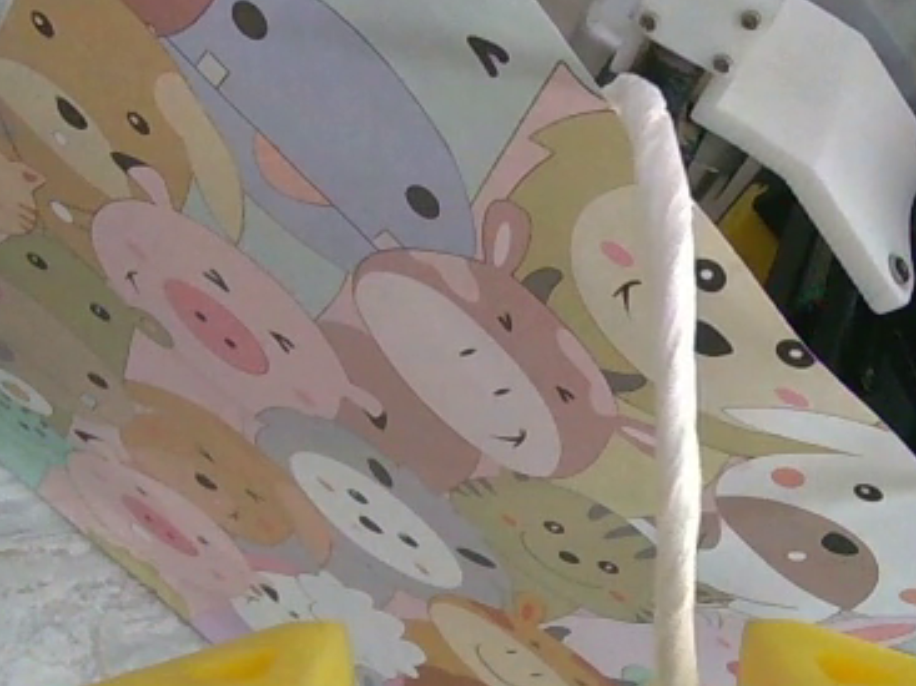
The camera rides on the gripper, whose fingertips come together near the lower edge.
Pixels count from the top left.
Q1. Is the cartoon-animal paper bag at <345, 330> less than 2 inches away from the gripper tips or not? Reply YES or NO.
A1. NO

